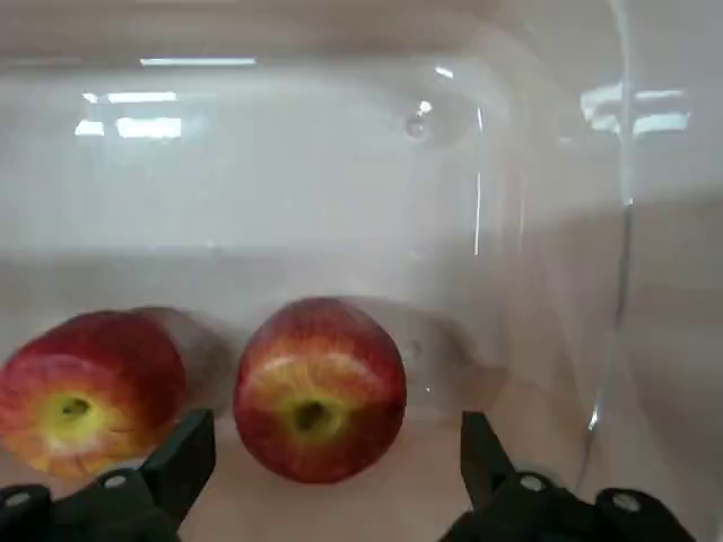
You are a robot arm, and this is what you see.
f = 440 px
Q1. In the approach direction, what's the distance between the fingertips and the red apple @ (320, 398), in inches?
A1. Approx. 0.6 in.

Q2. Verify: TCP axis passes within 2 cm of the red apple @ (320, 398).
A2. Yes.

